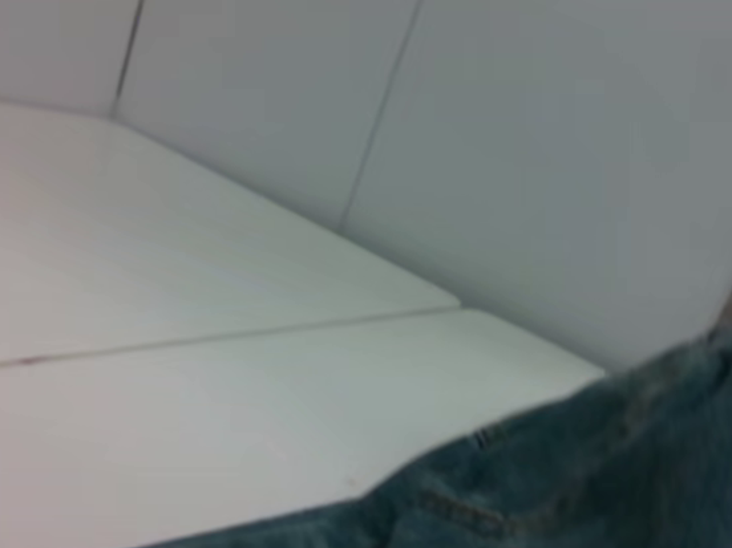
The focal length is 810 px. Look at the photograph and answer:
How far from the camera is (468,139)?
0.804 metres

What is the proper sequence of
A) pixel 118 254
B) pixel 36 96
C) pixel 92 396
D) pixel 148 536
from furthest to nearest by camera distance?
pixel 36 96 > pixel 118 254 > pixel 92 396 > pixel 148 536

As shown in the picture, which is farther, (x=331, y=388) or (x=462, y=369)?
(x=462, y=369)

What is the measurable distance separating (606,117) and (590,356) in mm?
215

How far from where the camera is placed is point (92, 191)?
717mm

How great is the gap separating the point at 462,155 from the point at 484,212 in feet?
0.203

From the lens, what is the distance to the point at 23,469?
31.3cm

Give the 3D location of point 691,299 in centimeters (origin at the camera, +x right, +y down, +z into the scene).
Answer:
(27.4, 2.1, 69.8)

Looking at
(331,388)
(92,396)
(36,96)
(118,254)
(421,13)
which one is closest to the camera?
(92,396)

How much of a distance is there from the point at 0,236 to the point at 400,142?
16.95 inches

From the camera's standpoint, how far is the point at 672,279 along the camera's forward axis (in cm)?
70.5

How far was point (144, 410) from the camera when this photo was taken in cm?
38.4

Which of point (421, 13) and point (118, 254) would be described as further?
point (421, 13)

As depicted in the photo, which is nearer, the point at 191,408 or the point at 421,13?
the point at 191,408

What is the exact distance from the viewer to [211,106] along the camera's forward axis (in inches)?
38.97

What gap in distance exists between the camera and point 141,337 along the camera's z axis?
0.462 m

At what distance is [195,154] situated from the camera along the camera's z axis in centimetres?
100.5

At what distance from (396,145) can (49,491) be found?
60.5 centimetres

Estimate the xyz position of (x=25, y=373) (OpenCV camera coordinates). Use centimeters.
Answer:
(-16.1, 4.7, 38.2)

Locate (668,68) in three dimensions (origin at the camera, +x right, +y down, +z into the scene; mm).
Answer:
(256, -175, 701)

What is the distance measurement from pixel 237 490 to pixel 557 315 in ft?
1.562

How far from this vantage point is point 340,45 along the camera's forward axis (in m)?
0.884

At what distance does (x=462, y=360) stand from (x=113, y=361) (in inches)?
10.99
